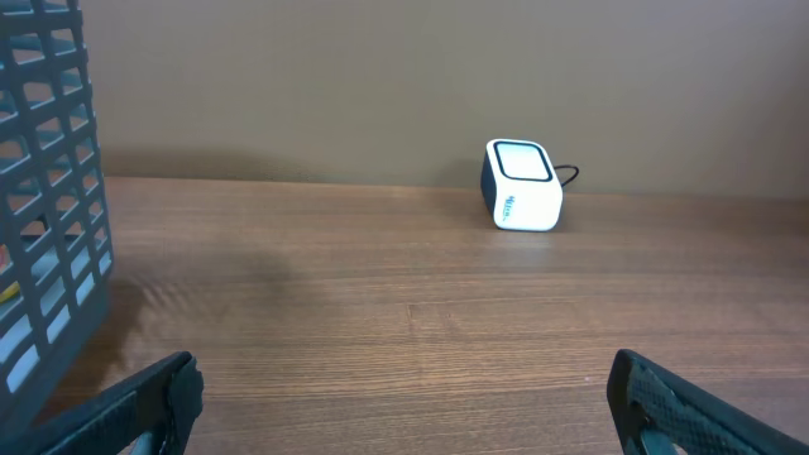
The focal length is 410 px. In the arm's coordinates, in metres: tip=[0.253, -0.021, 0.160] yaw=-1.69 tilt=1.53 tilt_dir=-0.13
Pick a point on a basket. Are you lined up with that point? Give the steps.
Basket: pixel (54, 225)
Going straight down, the gripper lands: below the image
Offset right in the image ~ -0.206 m
Offset up in the image ~ 0.151 m
Image right, in the arm's axes = (cos(yaw), sin(yaw)) = (cos(-1.69), sin(-1.69)) = (-0.119, -0.993)
Image up, in the arm's axes = (-sin(yaw), cos(yaw)) = (0.993, -0.119)
Move = offset right * image right + offset up * image up = -0.206 * (-0.119, -0.993) + 0.151 * (0.993, -0.119) = (0.174, 0.187) m
New position = tip + move = (0.253, -0.021) + (0.174, 0.187) = (0.427, 0.166) m
Length of the move = sqrt(0.174**2 + 0.187**2) = 0.255 m
Lined up (within 0.02 m)? 0.255 >= 0.02, so no
